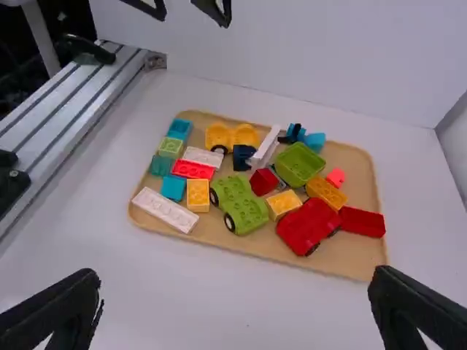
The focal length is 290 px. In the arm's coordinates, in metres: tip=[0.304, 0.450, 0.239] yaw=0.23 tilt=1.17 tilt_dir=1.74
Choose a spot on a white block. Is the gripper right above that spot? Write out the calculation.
White block: pixel (177, 216)
Where the gripper would land: below the picture
Gap right in the picture ≈ -0.047 m
Gap up in the picture ≈ 0.189 m
Picture right, in the arm's axes = (cos(yaw), sin(yaw)) = (cos(0.23), sin(0.23)) = (0.974, 0.228)
Picture up, in the arm's axes = (-sin(yaw), cos(yaw)) = (-0.228, 0.974)
Move = gap right · picture right + gap up · picture up = -0.047 · (0.974, 0.228) + 0.189 · (-0.228, 0.974) = (-0.089, 0.173) m
New position = tip + move = (0.304, 0.450) + (-0.089, 0.173) = (0.215, 0.623) m
Length of the move = √((-0.089)² + 0.173²) = 0.195 m
Lined up (within 0.02 m)? 0.195 ≥ 0.02, so no
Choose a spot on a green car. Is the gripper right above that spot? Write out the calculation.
Green car: pixel (230, 193)
Where the gripper would land: below the picture
Gap right in the picture ≈ 0.027 m
Gap up in the picture ≈ 0.229 m
Picture right, in the arm's axes = (cos(yaw), sin(yaw)) = (cos(0.23), sin(0.23)) = (0.974, 0.228)
Picture up, in the arm's axes = (-sin(yaw), cos(yaw)) = (-0.228, 0.974)
Move = gap right · picture right + gap up · picture up = 0.027 · (0.974, 0.228) + 0.229 · (-0.228, 0.974) = (-0.026, 0.229) m
New position = tip + move = (0.304, 0.450) + (-0.026, 0.229) = (0.278, 0.679) m
Length of the move = √((-0.026)² + 0.229²) = 0.230 m
Lined up (within 0.02 m)? 0.230 ≥ 0.02, so no
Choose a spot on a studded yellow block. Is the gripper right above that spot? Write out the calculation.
Studded yellow block: pixel (197, 186)
Where the gripper would land: below the picture
Gap right in the picture ≈ -0.024 m
Gap up in the picture ≈ 0.239 m
Picture right, in the arm's axes = (cos(yaw), sin(yaw)) = (cos(0.23), sin(0.23)) = (0.974, 0.228)
Picture up, in the arm's axes = (-sin(yaw), cos(yaw)) = (-0.228, 0.974)
Move = gap right · picture right + gap up · picture up = -0.024 · (0.974, 0.228) + 0.239 · (-0.228, 0.974) = (-0.078, 0.227) m
New position = tip + move = (0.304, 0.450) + (-0.078, 0.227) = (0.226, 0.677) m
Length of the move = √((-0.078)² + 0.227²) = 0.240 m
Lined up (within 0.02 m)? 0.240 ≥ 0.02, so no
